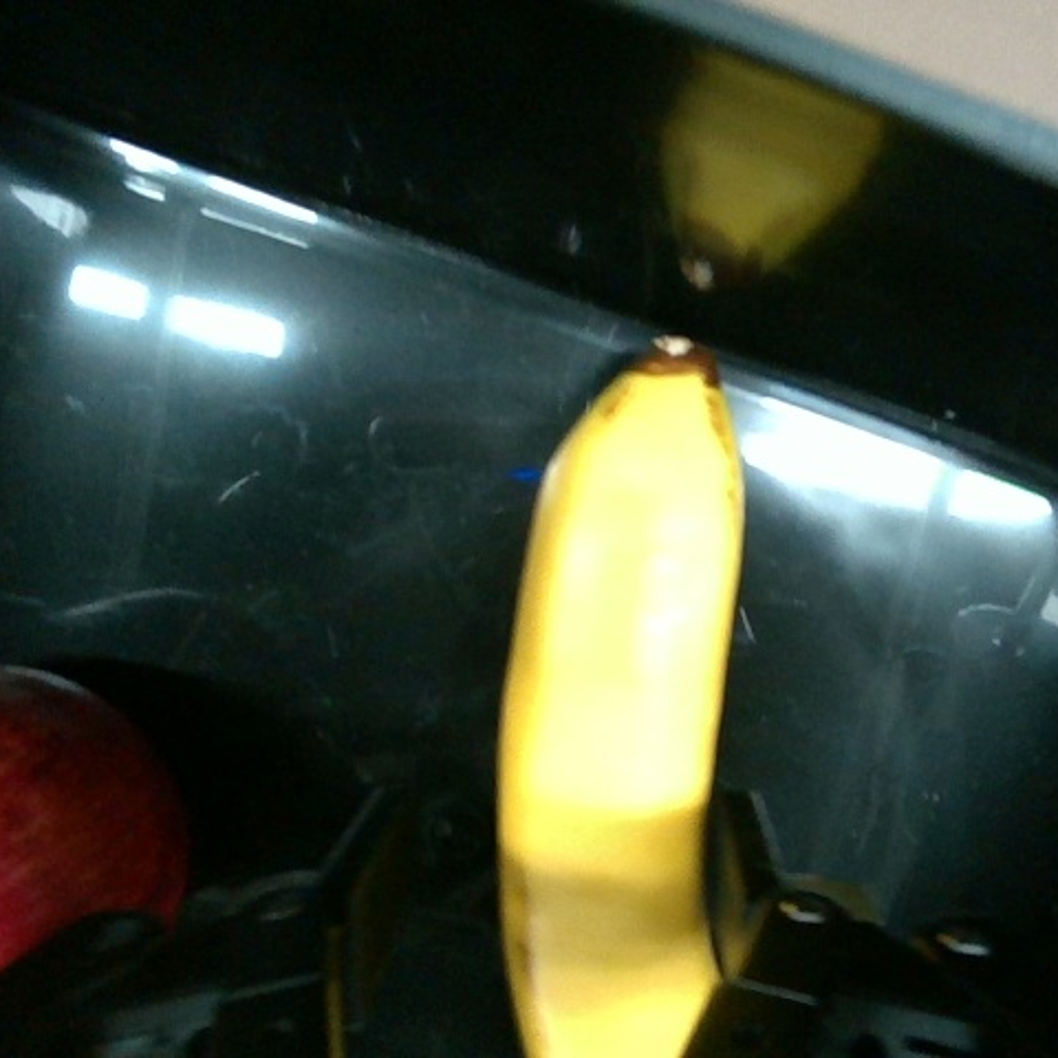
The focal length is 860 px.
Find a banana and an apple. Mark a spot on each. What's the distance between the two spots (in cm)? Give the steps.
Banana: pixel (622, 662), depth ≈ 13.0 cm
Apple: pixel (16, 818), depth ≈ 11.5 cm
Offset across the image ≈ 8.5 cm
Depth offset = 13.0 - 11.5 = 1.5 cm
Straight-line distance = √(offset across the image² + depth offset²) = √(8.5² + 1.5²) = 8.6 cm
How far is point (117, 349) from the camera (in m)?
0.161
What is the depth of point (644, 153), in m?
0.096
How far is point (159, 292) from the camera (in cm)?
16.1
